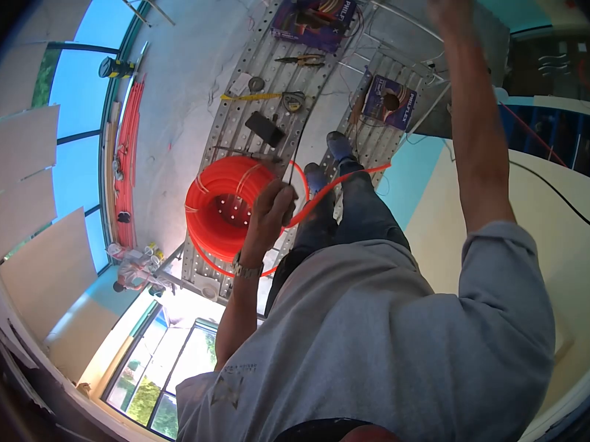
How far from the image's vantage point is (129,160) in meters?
2.834

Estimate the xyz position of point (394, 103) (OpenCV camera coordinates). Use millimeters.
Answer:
(537, -655, 1037)

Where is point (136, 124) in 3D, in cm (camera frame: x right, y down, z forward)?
(-249.1, -149.8, 263.8)

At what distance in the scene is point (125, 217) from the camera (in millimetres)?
3107

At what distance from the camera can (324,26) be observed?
23.38 inches

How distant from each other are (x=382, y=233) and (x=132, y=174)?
12.413 ft

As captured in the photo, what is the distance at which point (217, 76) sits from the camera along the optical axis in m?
2.315

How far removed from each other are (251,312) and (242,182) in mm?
497

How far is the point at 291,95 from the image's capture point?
771 mm

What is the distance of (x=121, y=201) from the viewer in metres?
3.102

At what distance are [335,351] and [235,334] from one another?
10.24 inches

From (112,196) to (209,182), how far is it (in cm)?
363.5

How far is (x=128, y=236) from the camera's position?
3.310 meters

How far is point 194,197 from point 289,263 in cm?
51.1

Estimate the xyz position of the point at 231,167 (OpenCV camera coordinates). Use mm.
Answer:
(-242, -202, 815)

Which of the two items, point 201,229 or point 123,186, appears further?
point 123,186

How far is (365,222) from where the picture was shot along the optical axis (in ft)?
1.819

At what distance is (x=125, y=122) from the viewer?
2.547 metres

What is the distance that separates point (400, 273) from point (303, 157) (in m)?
2.451

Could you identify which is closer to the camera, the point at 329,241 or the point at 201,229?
the point at 329,241

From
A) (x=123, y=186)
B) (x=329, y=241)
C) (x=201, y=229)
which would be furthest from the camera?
(x=123, y=186)

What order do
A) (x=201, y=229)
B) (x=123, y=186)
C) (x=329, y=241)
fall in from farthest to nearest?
(x=123, y=186) → (x=201, y=229) → (x=329, y=241)
